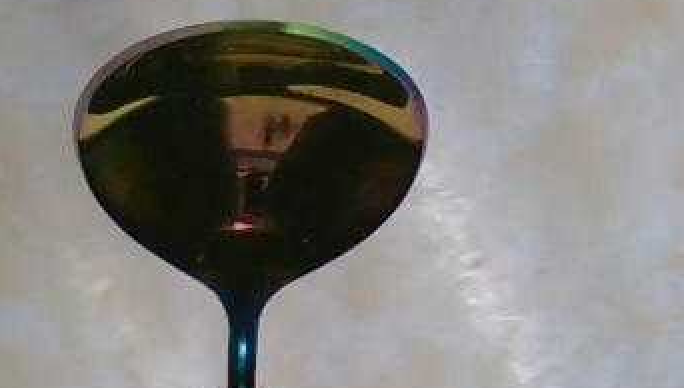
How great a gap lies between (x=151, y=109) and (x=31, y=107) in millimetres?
99

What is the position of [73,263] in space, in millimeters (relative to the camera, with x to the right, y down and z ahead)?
(-70, 18, 221)

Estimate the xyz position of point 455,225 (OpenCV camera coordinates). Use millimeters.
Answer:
(29, 9, 235)

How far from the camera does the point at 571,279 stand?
0.242m

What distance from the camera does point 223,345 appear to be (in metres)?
0.230

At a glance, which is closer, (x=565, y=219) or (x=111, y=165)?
(x=111, y=165)

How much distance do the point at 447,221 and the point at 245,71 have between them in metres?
0.117

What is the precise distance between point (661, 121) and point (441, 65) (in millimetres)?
62

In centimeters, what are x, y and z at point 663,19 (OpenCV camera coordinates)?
(8.2, -4.4, 23.7)

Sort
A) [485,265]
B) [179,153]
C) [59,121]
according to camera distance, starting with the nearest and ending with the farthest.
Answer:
[179,153] → [59,121] → [485,265]

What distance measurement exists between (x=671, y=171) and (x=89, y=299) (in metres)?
0.160

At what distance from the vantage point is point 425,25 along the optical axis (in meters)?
0.227

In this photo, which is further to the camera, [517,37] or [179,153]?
[517,37]

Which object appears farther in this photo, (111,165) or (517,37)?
(517,37)

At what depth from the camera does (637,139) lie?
0.787ft

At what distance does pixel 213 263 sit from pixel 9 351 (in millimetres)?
118

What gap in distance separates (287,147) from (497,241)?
12.0 centimetres

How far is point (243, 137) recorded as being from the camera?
0.129 metres

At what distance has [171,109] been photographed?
12.8cm

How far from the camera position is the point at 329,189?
13.2 centimetres

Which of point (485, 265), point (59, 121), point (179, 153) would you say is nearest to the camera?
point (179, 153)

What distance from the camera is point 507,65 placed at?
23.2 cm

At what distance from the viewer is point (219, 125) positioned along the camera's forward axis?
12.9 cm
